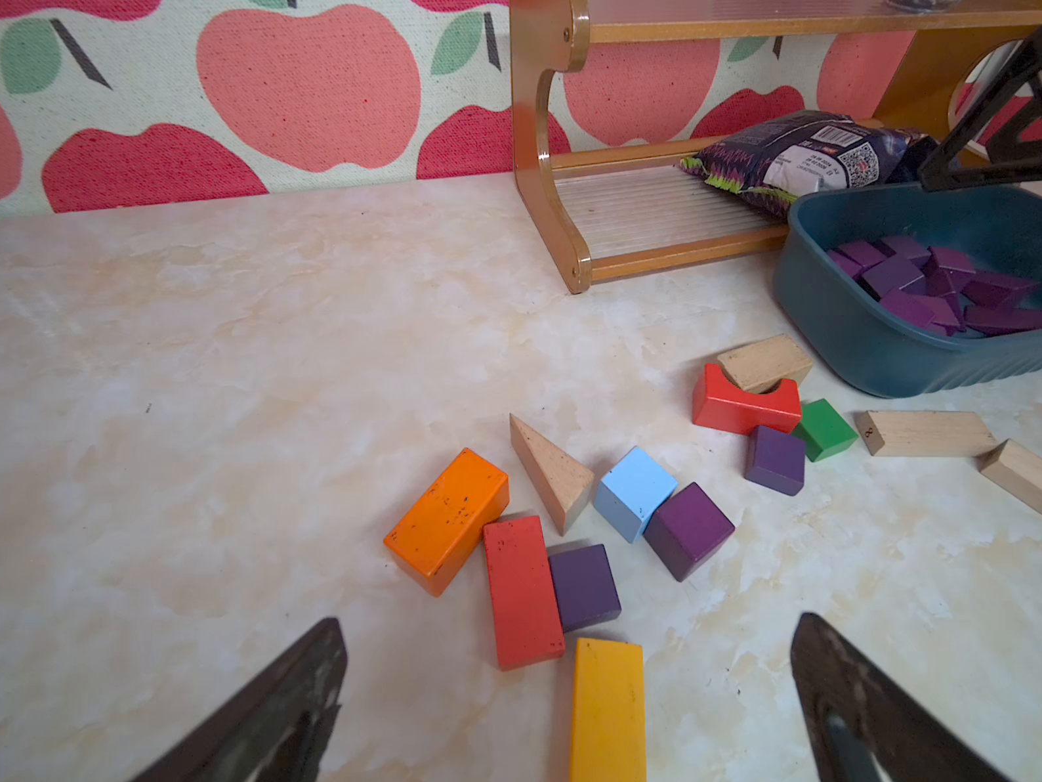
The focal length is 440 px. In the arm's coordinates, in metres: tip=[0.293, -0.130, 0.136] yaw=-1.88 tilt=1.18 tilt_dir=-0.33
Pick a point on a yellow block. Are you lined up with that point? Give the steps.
Yellow block: at (607, 717)
Spot straight below the gripper: (546, 714)
Offset right in the image: about 0.024 m
Offset up in the image: about -0.003 m
Image right, in the arm's axes = (cos(yaw), sin(yaw)) = (cos(-1.88), sin(-1.88)) = (-0.304, -0.953)
Image up, in the arm's axes = (-sin(yaw), cos(yaw)) = (0.953, -0.304)
Move = offset right * image right + offset up * image up = 0.024 * (-0.304, -0.953) + (-0.003) * (0.953, -0.304) = (-0.010, -0.022) m
Target = tip + move = (0.293, -0.130) + (-0.010, -0.022) = (0.283, -0.152) m
Length of the move = sqrt((-0.010)^2 + (-0.022)^2) = 0.024 m
Lined up (within 0.02 m)? 0.024 >= 0.02, so no
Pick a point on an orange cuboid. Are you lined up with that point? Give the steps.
Orange cuboid: at (433, 540)
Spot straight below the gripper: (546, 714)
Offset right in the image: about -0.054 m
Offset up in the image: about 0.058 m
Image right, in the arm's axes = (cos(yaw), sin(yaw)) = (cos(-1.88), sin(-1.88)) = (-0.304, -0.953)
Image up, in the arm's axes = (-sin(yaw), cos(yaw)) = (0.953, -0.304)
Move = offset right * image right + offset up * image up = -0.054 * (-0.304, -0.953) + 0.058 * (0.953, -0.304) = (0.072, 0.034) m
Target = tip + move = (0.293, -0.130) + (0.072, 0.034) = (0.365, -0.096) m
Length of the move = sqrt(0.072^2 + 0.034^2) = 0.080 m
Lined up (within 0.02 m)? 0.080 >= 0.02, so no
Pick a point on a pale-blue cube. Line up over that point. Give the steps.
Pale-blue cube: at (638, 485)
Spot straight below the gripper: (546, 714)
Offset right in the image: about 0.044 m
Offset up in the image: about 0.088 m
Image right, in the arm's axes = (cos(yaw), sin(yaw)) = (cos(-1.88), sin(-1.88)) = (-0.304, -0.953)
Image up, in the arm's axes = (-sin(yaw), cos(yaw)) = (0.953, -0.304)
Move = offset right * image right + offset up * image up = 0.044 * (-0.304, -0.953) + 0.088 * (0.953, -0.304) = (0.070, -0.069) m
Target = tip + move = (0.293, -0.130) + (0.070, -0.069) = (0.363, -0.199) m
Length of the move = sqrt(0.070^2 + (-0.069)^2) = 0.098 m
Lined up to begin with (within 0.02 m)? 0.098 >= 0.02, so no
